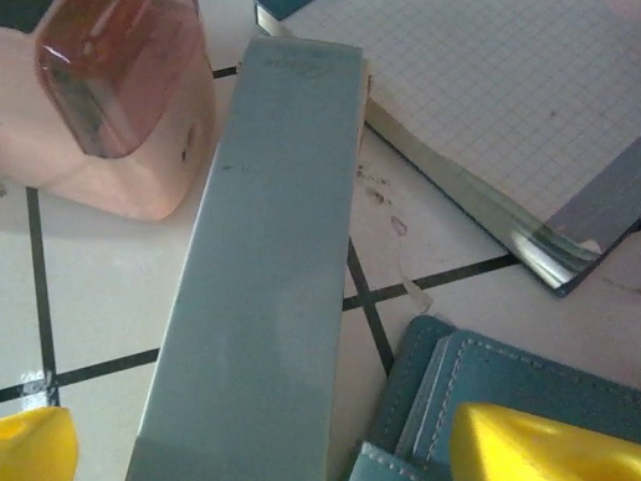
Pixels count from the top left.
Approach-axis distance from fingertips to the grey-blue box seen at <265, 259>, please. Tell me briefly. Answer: 2.4 centimetres from the fingertips.
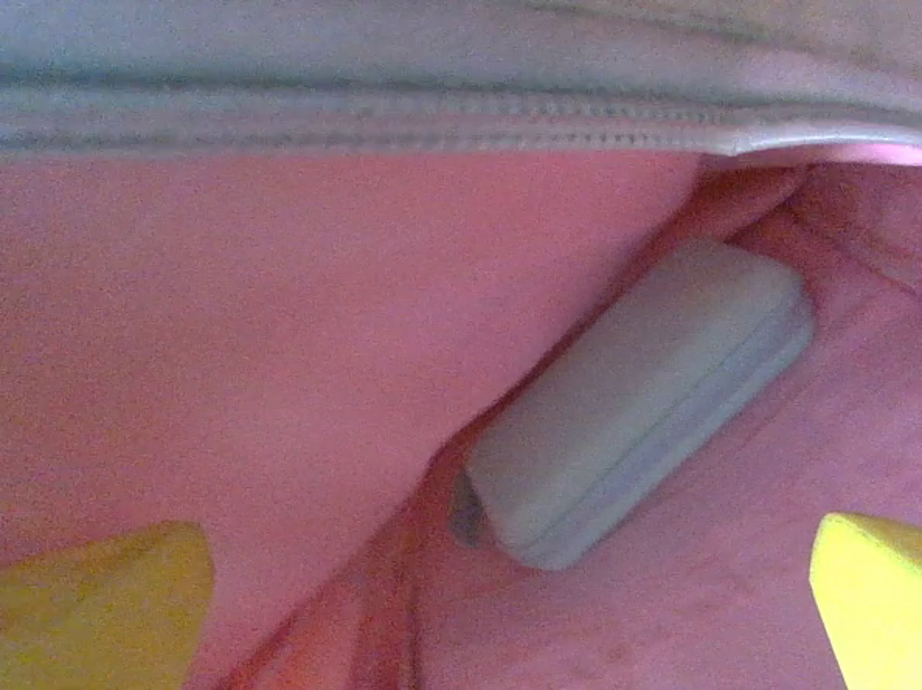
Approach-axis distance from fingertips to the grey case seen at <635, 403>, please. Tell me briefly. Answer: 13.7 centimetres from the fingertips.
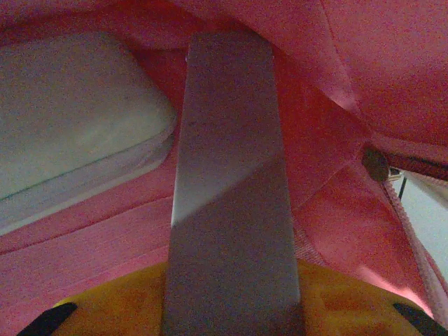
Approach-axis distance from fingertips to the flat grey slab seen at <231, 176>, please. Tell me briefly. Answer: 1.0 centimetres from the fingertips.
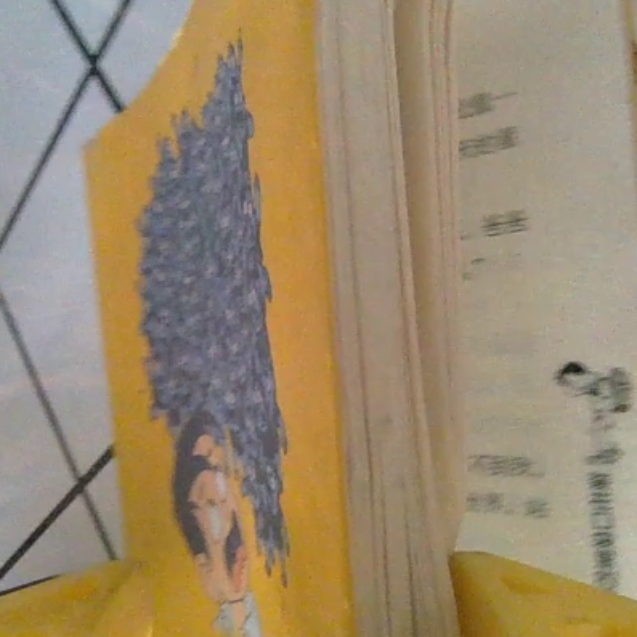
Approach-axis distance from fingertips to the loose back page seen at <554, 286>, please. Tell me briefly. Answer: 4.1 centimetres from the fingertips.
